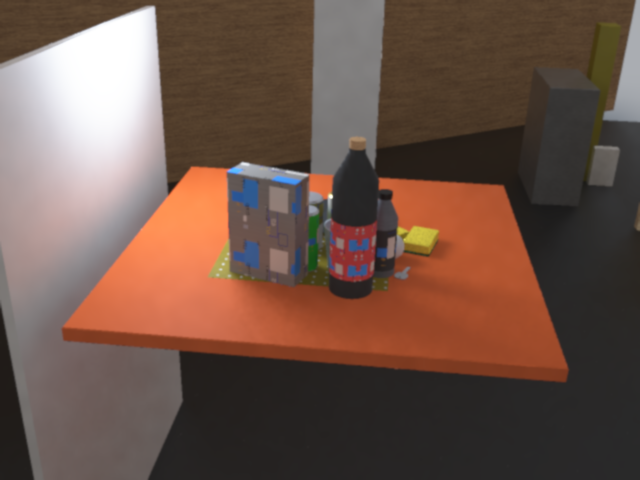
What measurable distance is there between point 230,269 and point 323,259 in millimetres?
205

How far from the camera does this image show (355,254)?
1.36 metres

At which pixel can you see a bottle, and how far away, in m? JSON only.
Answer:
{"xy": [385, 235], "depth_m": 1.440}

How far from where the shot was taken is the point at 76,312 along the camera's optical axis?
52.39 inches

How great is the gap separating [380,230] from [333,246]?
11.8cm

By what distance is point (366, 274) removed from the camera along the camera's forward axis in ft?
4.55

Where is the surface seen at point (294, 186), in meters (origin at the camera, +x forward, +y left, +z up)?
(1.345, 0.048, 0.100)

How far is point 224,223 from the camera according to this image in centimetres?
171.3

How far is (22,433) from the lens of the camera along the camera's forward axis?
7.493 feet

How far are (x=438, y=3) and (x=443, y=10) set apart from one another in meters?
0.07

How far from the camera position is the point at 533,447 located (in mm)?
2285

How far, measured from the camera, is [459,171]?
464.0 centimetres

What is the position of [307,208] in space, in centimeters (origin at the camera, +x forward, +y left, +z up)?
(141.7, 2.5, 6.2)

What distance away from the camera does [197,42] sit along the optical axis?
4084 millimetres

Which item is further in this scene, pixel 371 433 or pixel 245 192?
pixel 371 433

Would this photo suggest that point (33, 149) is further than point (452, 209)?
No

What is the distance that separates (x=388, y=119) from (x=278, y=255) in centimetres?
370.5

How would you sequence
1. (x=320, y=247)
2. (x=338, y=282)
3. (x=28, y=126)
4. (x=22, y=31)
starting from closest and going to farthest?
1. (x=28, y=126)
2. (x=338, y=282)
3. (x=320, y=247)
4. (x=22, y=31)
